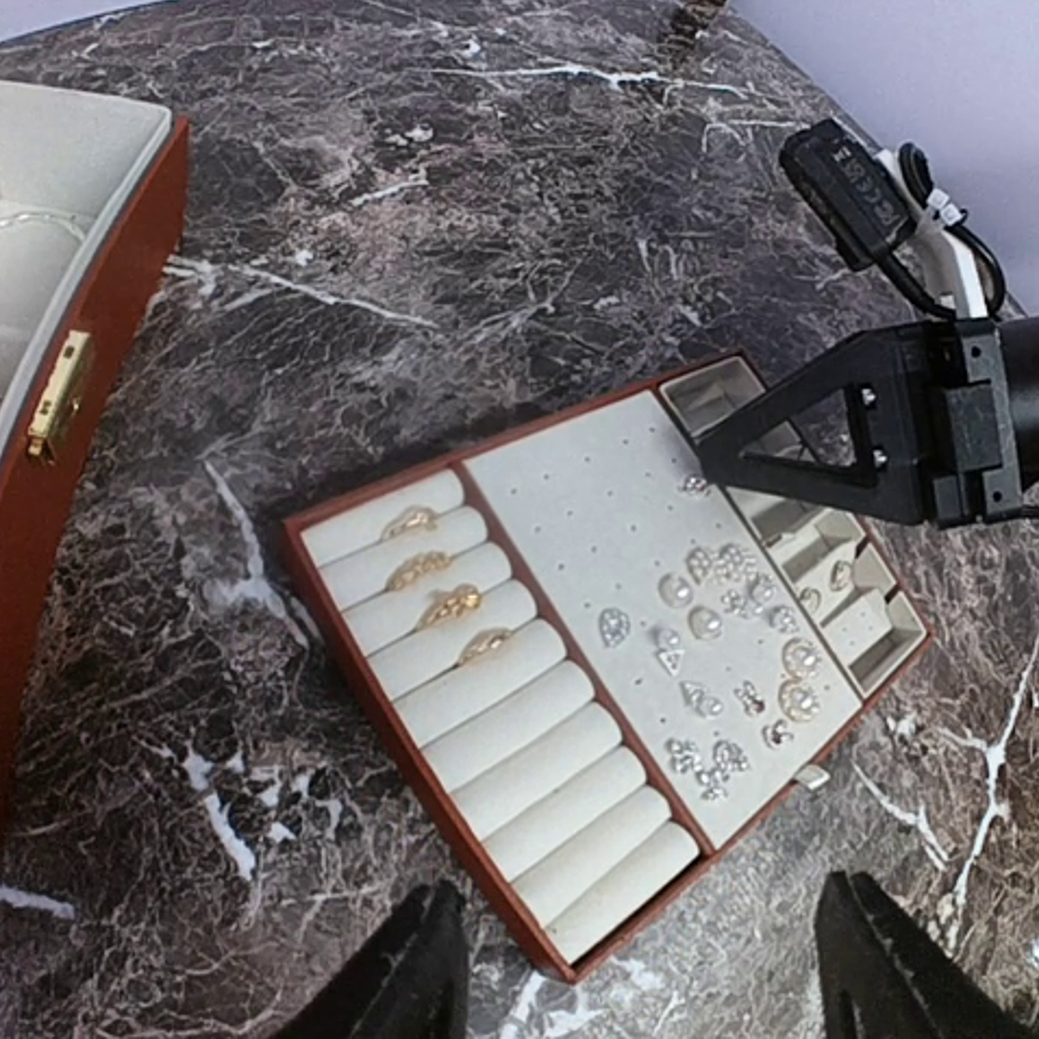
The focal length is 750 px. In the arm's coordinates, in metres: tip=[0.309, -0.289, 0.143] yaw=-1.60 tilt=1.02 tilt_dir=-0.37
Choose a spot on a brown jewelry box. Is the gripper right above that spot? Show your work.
Brown jewelry box: pixel (531, 935)
Spot straight below the gripper: (433, 902)
Offset right in the image ≈ 0.023 m
Offset up in the image ≈ -0.008 m
Image right, in the arm's axes = (cos(yaw), sin(yaw)) = (cos(-1.60), sin(-1.60)) = (-0.029, -1.000)
Image up, in the arm's axes = (-sin(yaw), cos(yaw)) = (1.000, -0.029)
Move = offset right * image right + offset up * image up = 0.023 * (-0.029, -1.000) + (-0.008) * (1.000, -0.029) = (-0.009, -0.023) m
New position = tip + move = (0.309, -0.289) + (-0.009, -0.023) = (0.300, -0.312) m
Length of the move = sqrt((-0.009)^2 + (-0.023)^2) = 0.025 m
Lined up (within 0.02 m)? 0.025 >= 0.02, so no
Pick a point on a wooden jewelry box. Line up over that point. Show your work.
Wooden jewelry box: pixel (598, 648)
Spot straight below the gripper: (433, 902)
Offset right in the image ≈ 0.042 m
Offset up in the image ≈ 0.079 m
Image right, in the arm's axes = (cos(yaw), sin(yaw)) = (cos(-1.60), sin(-1.60)) = (-0.029, -1.000)
Image up, in the arm's axes = (-sin(yaw), cos(yaw)) = (1.000, -0.029)
Move = offset right * image right + offset up * image up = 0.042 * (-0.029, -1.000) + 0.079 * (1.000, -0.029) = (0.078, -0.044) m
New position = tip + move = (0.309, -0.289) + (0.078, -0.044) = (0.387, -0.333) m
Length of the move = sqrt(0.078^2 + (-0.044)^2) = 0.090 m
Lined up before moving (within 0.02 m)? 0.090 >= 0.02, so no
